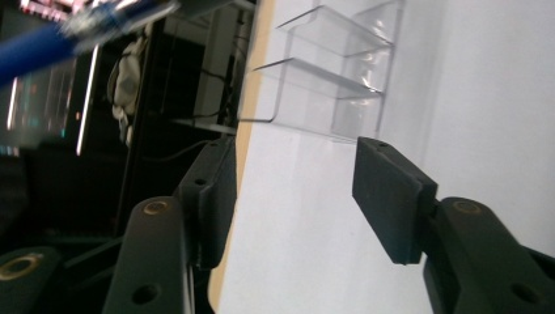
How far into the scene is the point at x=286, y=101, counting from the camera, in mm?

184 millimetres

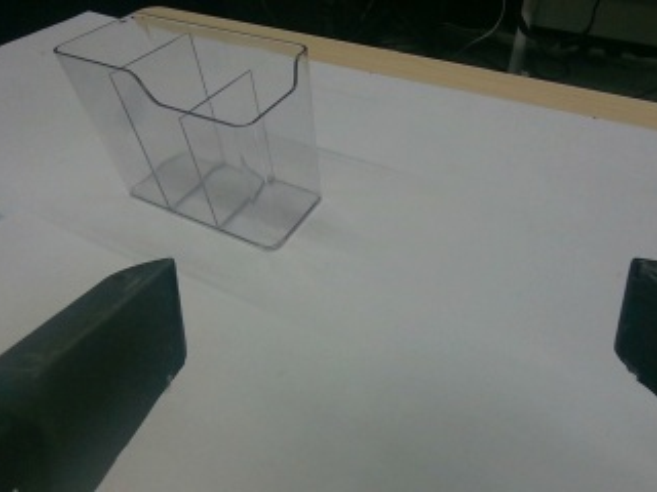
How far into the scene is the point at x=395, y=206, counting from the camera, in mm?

291 millimetres

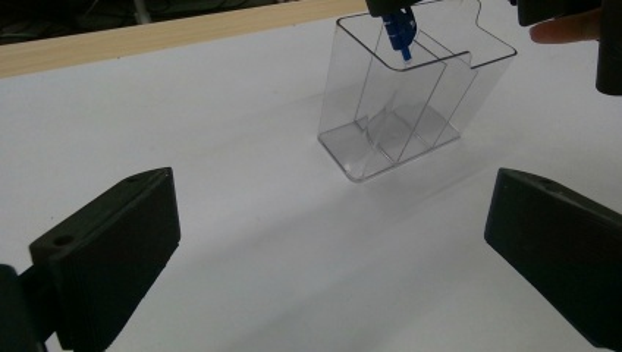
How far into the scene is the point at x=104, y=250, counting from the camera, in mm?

60 millimetres

